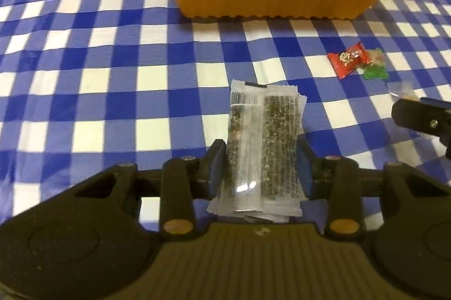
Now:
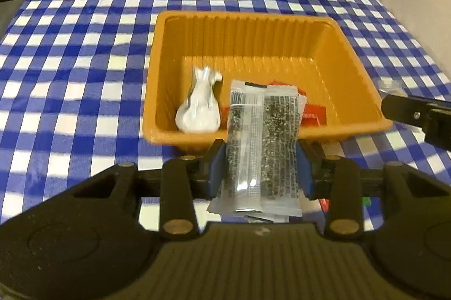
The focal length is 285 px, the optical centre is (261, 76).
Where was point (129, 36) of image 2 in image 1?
out of view
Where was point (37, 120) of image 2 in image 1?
[39, 6]
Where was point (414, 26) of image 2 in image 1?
out of view
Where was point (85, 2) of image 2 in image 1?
out of view
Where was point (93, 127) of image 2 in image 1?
[96, 5]
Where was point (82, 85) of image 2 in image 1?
out of view
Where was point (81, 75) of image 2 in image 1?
out of view
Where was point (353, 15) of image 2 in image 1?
out of view
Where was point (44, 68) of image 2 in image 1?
out of view
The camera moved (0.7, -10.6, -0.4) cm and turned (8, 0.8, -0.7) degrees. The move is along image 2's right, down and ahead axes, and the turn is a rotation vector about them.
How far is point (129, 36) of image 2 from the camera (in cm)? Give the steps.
In image 1: out of view, so can't triangulate
Depth by eye: about 41.6 cm
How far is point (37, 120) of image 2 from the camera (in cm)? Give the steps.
In image 1: (39, 6)
Lens distortion: too large to triangulate
Depth by eye: about 27.0 cm
